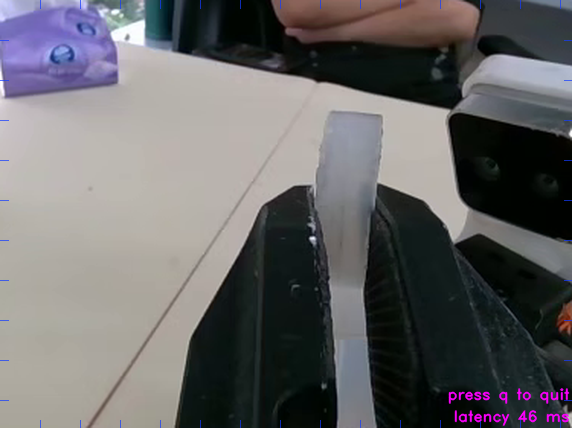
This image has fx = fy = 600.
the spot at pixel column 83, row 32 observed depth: 57.6 cm
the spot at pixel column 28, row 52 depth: 54.8 cm
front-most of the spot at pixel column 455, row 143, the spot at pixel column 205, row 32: the spot at pixel column 455, row 143
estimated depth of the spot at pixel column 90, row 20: 58.8 cm
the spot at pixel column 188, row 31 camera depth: 120.8 cm
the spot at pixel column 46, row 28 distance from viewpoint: 56.1 cm
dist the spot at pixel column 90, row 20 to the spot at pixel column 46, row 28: 4.6 cm
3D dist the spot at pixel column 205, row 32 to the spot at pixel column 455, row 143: 110.4 cm
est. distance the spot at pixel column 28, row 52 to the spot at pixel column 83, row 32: 5.8 cm
